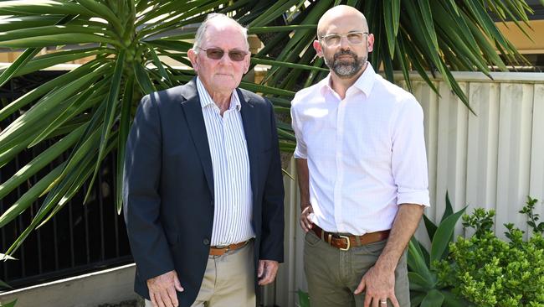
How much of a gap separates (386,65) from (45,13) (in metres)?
1.92

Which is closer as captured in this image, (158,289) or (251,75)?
(158,289)

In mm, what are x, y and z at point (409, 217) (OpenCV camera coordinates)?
(515, 240, 2471)

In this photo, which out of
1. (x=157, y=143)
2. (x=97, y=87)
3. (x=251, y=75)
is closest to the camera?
(x=157, y=143)

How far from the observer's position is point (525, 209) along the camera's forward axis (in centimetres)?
355

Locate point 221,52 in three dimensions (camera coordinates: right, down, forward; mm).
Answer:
(-186, -370, 2426)

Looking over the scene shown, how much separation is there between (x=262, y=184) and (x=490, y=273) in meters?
1.28

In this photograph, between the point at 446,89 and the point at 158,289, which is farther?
the point at 446,89

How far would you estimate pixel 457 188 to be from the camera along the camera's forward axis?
387 centimetres

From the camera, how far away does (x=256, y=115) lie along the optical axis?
2.62m

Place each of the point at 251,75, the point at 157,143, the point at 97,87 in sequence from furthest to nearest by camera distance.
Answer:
the point at 251,75, the point at 97,87, the point at 157,143

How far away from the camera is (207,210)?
2426mm

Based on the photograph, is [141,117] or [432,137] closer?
[141,117]

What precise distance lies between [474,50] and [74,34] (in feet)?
7.03

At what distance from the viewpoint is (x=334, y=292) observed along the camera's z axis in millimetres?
2693

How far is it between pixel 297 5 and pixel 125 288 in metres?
2.60

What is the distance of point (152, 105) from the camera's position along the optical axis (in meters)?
2.44

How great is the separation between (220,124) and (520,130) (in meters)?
1.92

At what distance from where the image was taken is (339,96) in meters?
2.60

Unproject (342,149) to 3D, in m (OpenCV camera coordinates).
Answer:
(0.27, -0.01, 2.56)

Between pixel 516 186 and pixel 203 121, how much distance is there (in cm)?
202

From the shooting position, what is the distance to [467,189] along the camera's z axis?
3.84 metres

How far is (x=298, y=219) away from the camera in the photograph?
14.9ft
